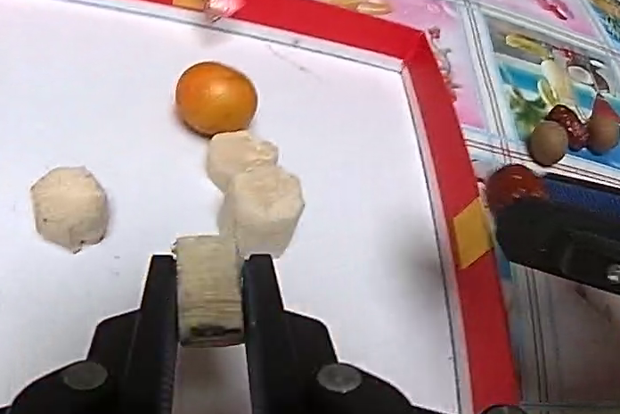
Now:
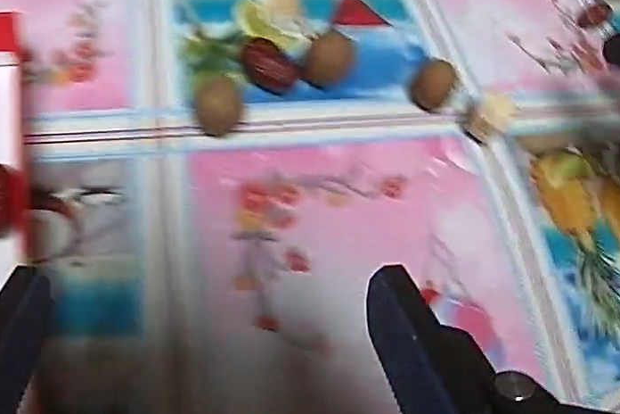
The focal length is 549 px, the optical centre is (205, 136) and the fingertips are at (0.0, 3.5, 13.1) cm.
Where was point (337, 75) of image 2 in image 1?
[608, 147]
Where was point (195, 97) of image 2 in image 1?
[527, 135]
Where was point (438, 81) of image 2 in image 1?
out of view
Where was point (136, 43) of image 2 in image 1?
[479, 86]
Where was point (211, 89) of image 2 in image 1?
[550, 131]
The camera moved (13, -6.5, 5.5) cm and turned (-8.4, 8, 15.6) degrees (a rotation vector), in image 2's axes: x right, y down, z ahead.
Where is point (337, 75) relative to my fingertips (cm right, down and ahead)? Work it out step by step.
Match in image 1: (608, 147)
Lens distortion: too large to triangulate
Estimated depth ≈ 22.4 cm
Right of the camera = (x − centre x) × depth ÷ focal length = (337 − 205) × 22.4 ÷ 549 = 5.4 cm
Down from the camera = (y − centre y) × depth ÷ focal length = (75 − 136) × 22.4 ÷ 549 = -2.5 cm
From the fingertips = (right, down, depth) − fingertips = (5.4, -2.5, 22.4) − (0.0, 3.5, 13.1) = (5.4, -6.0, 9.3) cm
Between the fingers? no
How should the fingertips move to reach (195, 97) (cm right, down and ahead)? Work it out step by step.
Match in image 1: (527, 135)
Lens distortion: too large to triangulate
Estimated depth ≈ 20.7 cm
Right of the camera = (x − centre x) × depth ÷ focal length = (195 − 205) × 20.7 ÷ 549 = -0.4 cm
Down from the camera = (y − centre y) × depth ÷ focal length = (97 − 136) × 20.7 ÷ 549 = -1.5 cm
From the fingertips = (right, down, depth) − fingertips = (-0.4, -1.5, 20.7) − (0.0, 3.5, 13.1) = (-0.4, -5.0, 7.6) cm
Between the fingers? no
